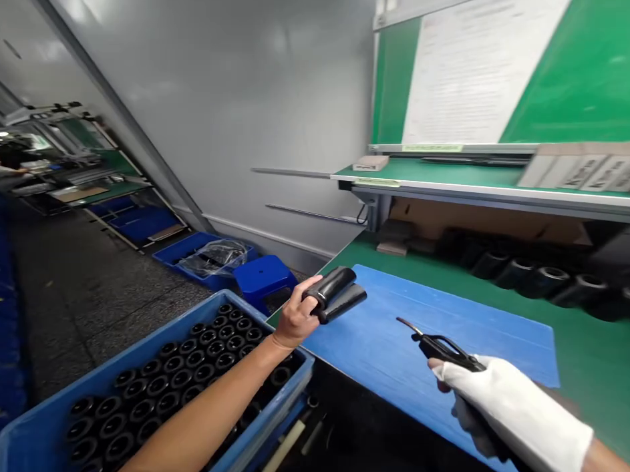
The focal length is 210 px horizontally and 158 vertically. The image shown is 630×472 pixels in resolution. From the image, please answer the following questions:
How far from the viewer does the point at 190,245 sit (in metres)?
2.232

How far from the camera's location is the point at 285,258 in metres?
1.601

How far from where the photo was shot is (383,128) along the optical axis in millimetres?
574

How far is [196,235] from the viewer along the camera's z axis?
2329 mm

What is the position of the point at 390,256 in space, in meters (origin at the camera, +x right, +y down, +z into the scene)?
(0.270, 0.099, 0.740)

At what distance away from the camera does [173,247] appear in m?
2.248

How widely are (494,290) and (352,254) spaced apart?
1.413 ft

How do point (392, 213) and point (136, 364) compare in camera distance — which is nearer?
point (136, 364)

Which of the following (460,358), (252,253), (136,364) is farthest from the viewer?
(252,253)

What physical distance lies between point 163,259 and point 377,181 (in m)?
2.264

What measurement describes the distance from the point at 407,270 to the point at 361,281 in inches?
6.36

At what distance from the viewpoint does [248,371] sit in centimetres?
32.7

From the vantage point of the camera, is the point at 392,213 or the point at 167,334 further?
the point at 392,213

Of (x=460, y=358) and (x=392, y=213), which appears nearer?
(x=460, y=358)

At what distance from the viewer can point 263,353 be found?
0.343 meters

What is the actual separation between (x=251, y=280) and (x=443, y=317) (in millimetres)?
952

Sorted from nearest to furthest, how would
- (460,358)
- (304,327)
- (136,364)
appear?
(460,358), (304,327), (136,364)

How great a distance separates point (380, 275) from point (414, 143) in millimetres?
514

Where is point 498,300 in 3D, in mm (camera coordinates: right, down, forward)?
(507, 236, 574)

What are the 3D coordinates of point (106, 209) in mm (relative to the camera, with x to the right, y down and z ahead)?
(-2698, -451, 2642)

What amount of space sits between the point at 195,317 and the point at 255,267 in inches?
25.42

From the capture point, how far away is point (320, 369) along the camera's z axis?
802mm

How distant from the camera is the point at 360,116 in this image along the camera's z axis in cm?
64.9
